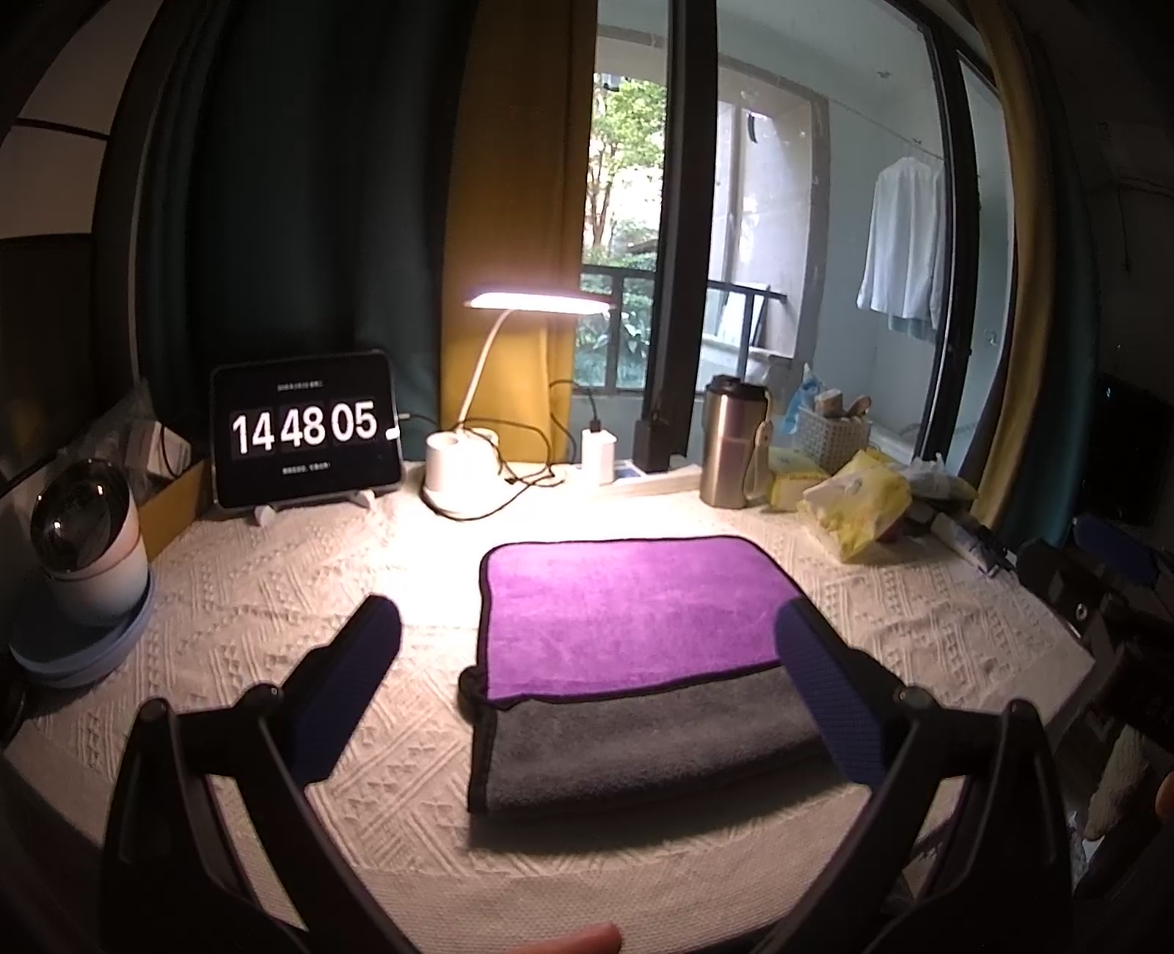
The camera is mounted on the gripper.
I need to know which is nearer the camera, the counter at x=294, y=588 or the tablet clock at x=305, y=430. The counter
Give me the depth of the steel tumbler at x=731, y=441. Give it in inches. 21.3 inches
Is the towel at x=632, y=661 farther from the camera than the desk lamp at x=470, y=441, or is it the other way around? The desk lamp
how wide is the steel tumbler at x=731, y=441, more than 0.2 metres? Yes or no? No
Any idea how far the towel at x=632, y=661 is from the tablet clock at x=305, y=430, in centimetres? 45.4 centimetres
